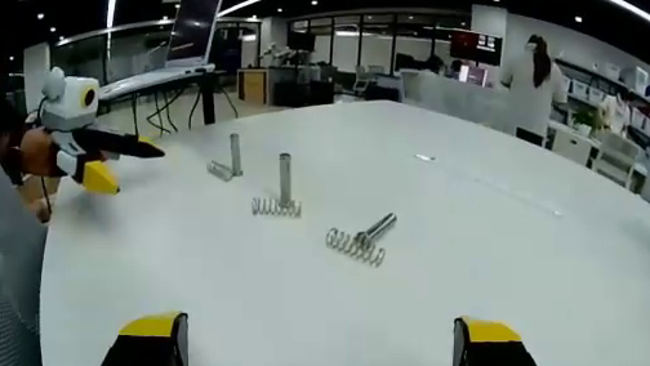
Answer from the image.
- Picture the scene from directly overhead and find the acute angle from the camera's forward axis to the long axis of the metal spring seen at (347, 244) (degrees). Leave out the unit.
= 56
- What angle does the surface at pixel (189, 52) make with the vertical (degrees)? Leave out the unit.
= 12
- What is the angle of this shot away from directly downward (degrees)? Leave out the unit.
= 65
